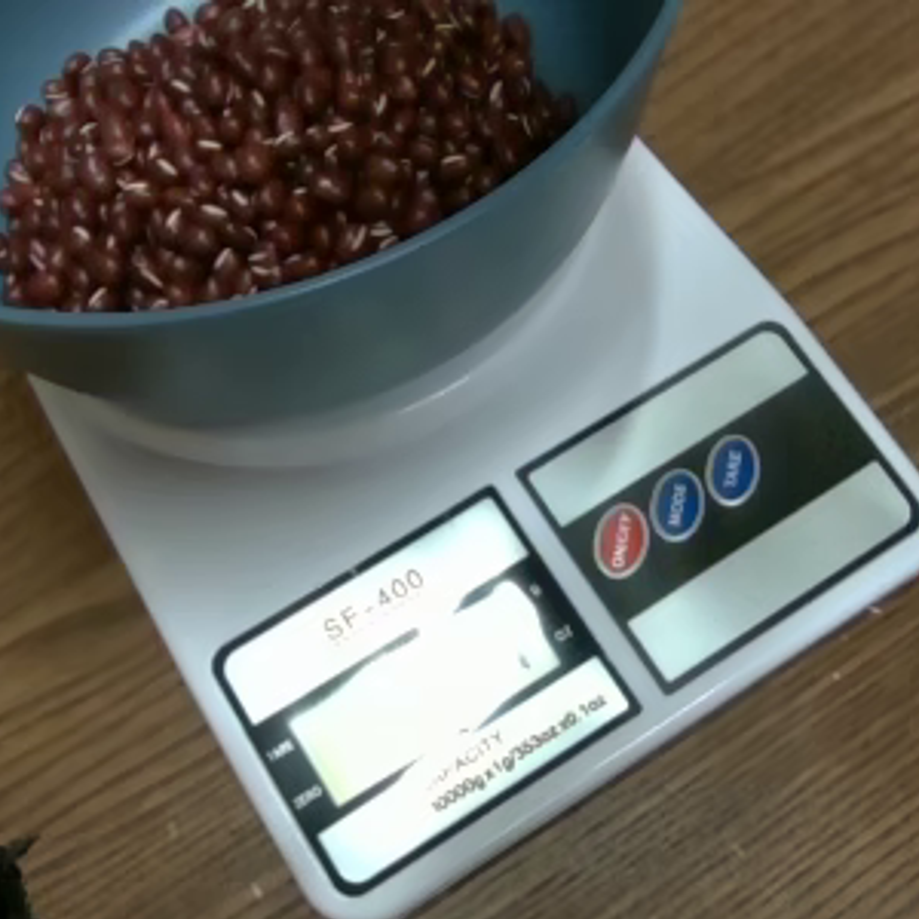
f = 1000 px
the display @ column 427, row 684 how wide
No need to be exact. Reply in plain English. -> In reality, the display @ column 427, row 684 is 67 mm wide.
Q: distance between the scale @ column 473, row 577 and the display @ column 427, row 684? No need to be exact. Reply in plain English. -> Taking depth into account, the scale @ column 473, row 577 and the display @ column 427, row 684 are 24 mm apart.
